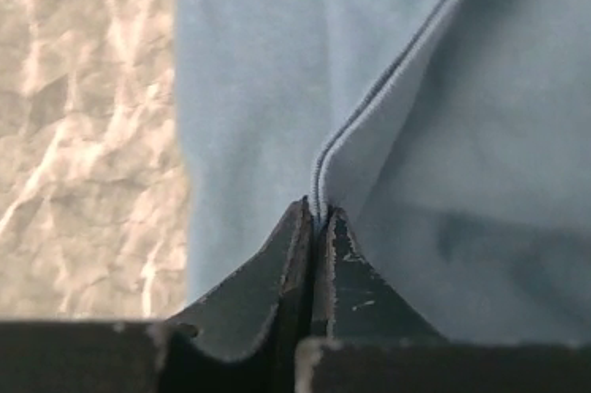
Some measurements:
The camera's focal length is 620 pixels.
[request] What's the straight-line gap from fingertip to the cloth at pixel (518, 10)? [mm] A rough figure will do. Don't use digits.
[reply] seventy-two millimetres
